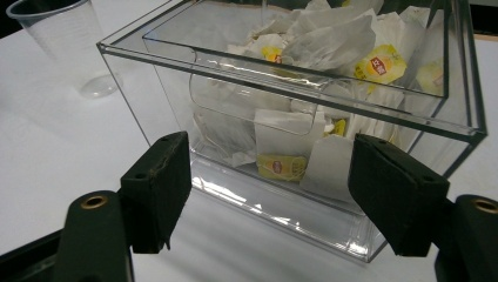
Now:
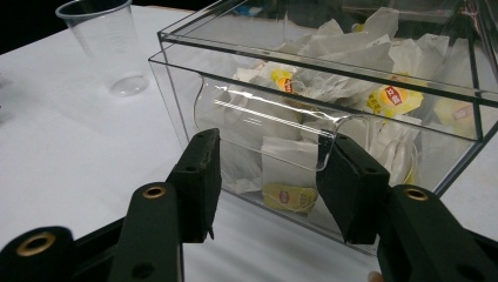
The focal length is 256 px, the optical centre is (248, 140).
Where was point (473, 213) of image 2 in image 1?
hidden
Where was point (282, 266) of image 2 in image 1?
out of view
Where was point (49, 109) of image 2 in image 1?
[16, 115]
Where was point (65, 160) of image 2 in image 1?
[31, 172]
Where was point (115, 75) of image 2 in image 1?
[83, 77]
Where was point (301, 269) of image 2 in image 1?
out of view
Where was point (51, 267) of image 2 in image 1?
on the gripper
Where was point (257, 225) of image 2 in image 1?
[233, 237]
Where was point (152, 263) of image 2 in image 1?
on the gripper
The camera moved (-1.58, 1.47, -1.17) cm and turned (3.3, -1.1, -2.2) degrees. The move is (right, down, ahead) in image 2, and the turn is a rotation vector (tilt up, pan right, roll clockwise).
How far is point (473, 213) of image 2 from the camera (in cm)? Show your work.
Same point in image 1: hidden, so can't triangulate
Estimated depth ≈ 17.1 cm
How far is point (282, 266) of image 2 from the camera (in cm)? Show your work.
Same point in image 1: out of view, so can't triangulate
Estimated depth ≈ 15.5 cm
